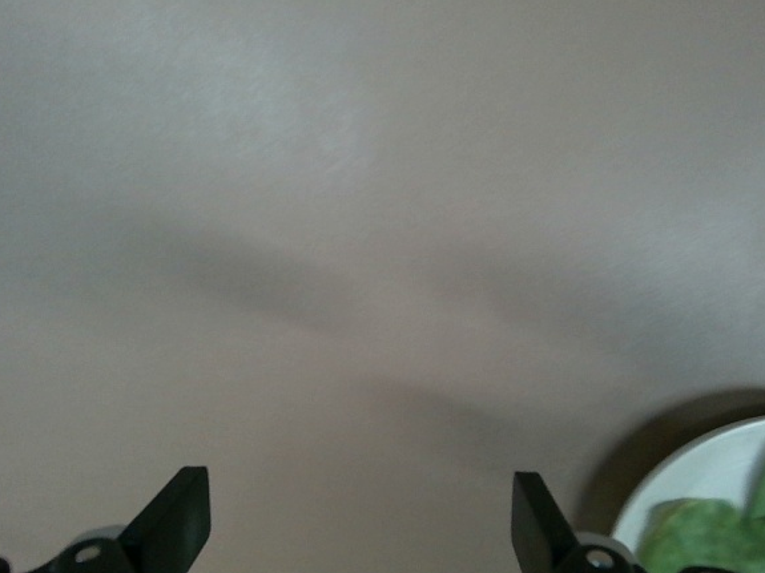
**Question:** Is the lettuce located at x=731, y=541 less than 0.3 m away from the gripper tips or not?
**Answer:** yep

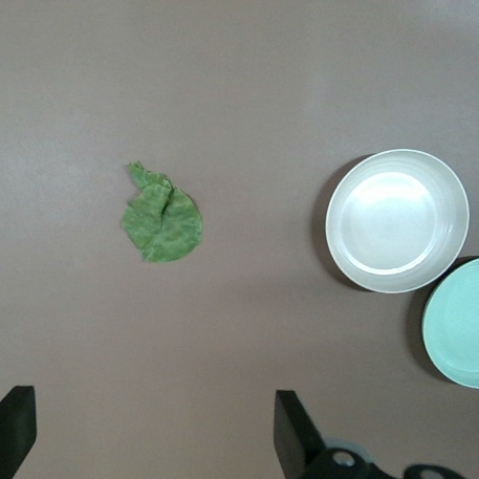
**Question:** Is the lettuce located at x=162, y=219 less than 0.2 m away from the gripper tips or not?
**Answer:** nope

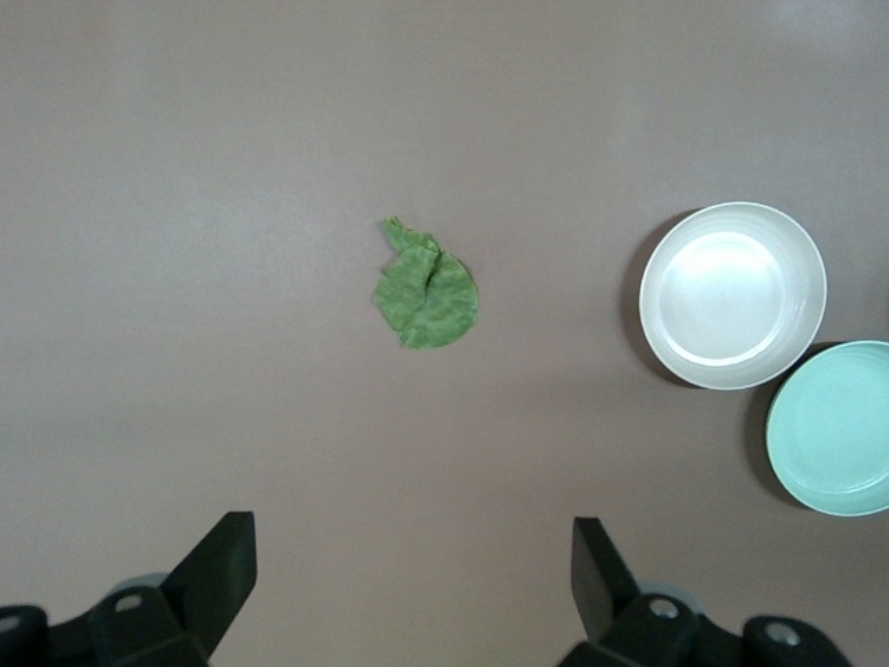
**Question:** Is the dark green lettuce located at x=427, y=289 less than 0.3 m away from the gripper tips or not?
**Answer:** nope

